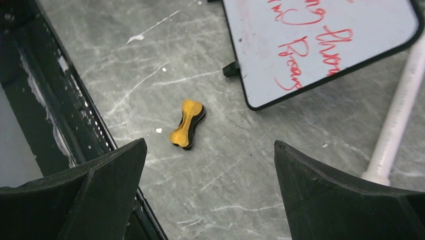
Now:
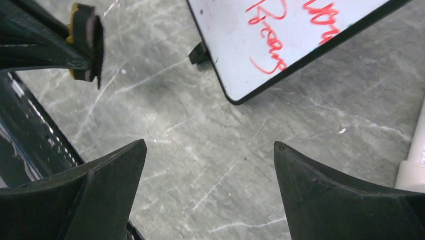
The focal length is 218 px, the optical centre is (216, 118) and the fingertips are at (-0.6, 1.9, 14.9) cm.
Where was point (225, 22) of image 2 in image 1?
[259, 51]
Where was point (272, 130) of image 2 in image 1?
[275, 136]
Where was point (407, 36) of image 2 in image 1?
[373, 89]
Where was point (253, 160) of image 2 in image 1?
[257, 157]
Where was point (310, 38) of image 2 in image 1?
[321, 71]
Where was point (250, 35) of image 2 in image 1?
[278, 62]
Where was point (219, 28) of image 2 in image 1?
[253, 54]
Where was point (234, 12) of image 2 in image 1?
[268, 45]
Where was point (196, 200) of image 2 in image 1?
[205, 183]
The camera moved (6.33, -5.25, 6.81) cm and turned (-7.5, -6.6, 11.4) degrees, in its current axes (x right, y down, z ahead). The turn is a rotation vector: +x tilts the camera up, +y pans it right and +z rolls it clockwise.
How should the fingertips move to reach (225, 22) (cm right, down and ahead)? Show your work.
Same point in image 1: (259, 51)
Lens distortion: small
With the camera's turn undone = (259, 51) rotated by (7.5, 6.6, -11.4) degrees = (270, 5)
Parallax in x = 270 - 225 = 45 px
Pixels from centre = 270 - 216 = 54 px
Depth = (focal length * move right - pixels from centre * move ahead) / parallax = (218 * 6.33 - 54 * 6.81) / 45 = (1379.94 - 367.74) / 45 = 1012.2 / 45 = 22.5 cm
Right of the camera = (x - centre x) * depth / focal length = (225 - 216) * 22.5 / 218 = 0.9 cm
Down from the camera = (y - centre y) * depth / focal length = (22 - 118) * 22.5 / 218 = -9.9 cm
Offset = (right, down, depth) - fingertips = (0.9, -9.9, 22.5) - (-0.6, 1.9, 14.9) = (1.5, -11.8, 7.6) cm
Is that point where the fingertips would close? no
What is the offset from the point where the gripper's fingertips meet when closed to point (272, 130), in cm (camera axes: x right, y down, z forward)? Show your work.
Same point in image 1: (275, 136)
Lens distortion: small
With the camera's turn undone = (275, 136) rotated by (7.5, 6.6, -11.4) degrees = (303, 93)
Parallax in y = 93 - 130 = -37 px
Pixels from centre = 93 - 118 = -25 px
Depth = (focal length * move down - pixels from centre * move ahead) / parallax = (218 * (-5.25) - (-25) * 6.81) / (-37) = (-1144.5 - (-170.25)) / (-37) = -974.25 / (-37) = 26.3 cm
Right of the camera = (x - centre x) * depth / focal length = (272 - 216) * 26.3 / 218 = 6.8 cm
Down from the camera = (y - centre y) * depth / focal length = (130 - 118) * 26.3 / 218 = 1.4 cm
Offset = (right, down, depth) - fingertips = (6.8, 1.4, 26.3) - (-0.6, 1.9, 14.9) = (7.4, -0.5, 11.4) cm
Is that point where the fingertips would close? no
